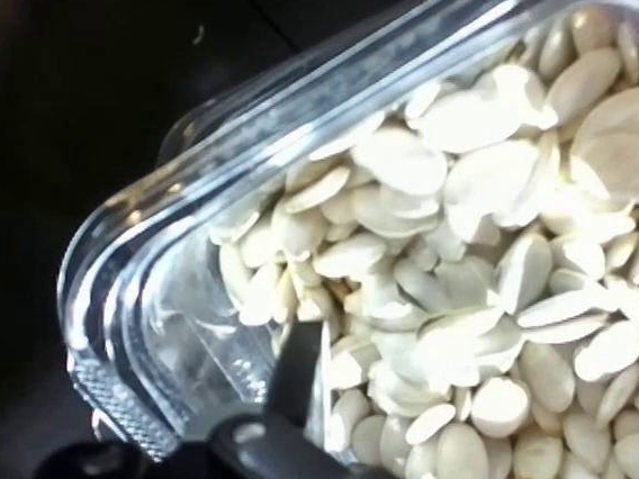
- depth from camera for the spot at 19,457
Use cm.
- about 25.3 cm
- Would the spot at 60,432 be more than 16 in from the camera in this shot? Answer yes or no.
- no
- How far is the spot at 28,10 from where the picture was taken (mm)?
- about 199 mm
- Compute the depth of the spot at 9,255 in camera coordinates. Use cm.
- about 22.5 cm
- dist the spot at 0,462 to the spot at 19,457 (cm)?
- about 0.6 cm
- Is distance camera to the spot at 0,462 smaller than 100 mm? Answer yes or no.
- no
